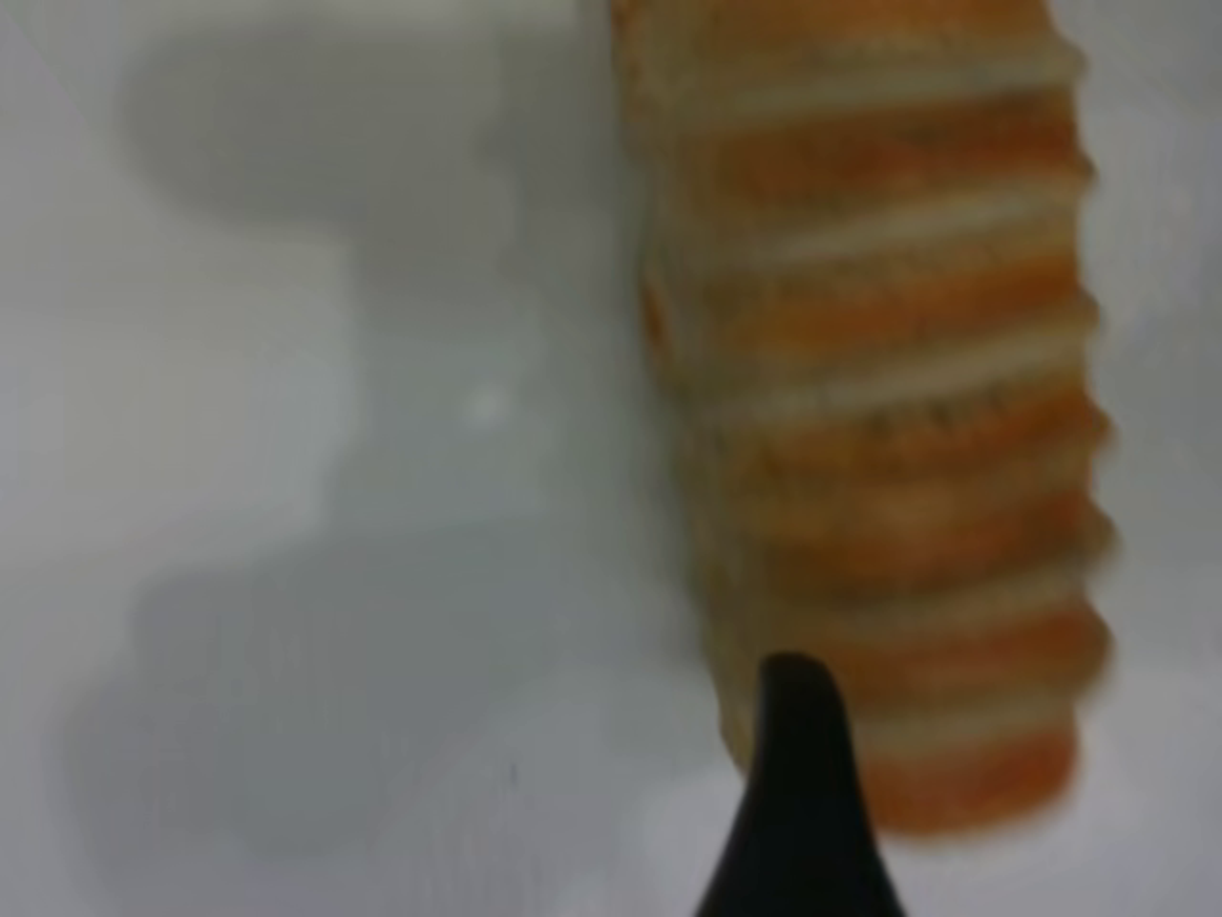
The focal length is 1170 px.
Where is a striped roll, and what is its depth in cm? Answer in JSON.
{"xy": [888, 402], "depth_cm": 15.4}
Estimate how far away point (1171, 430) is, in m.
0.208
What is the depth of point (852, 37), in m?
0.148
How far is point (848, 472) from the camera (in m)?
0.156
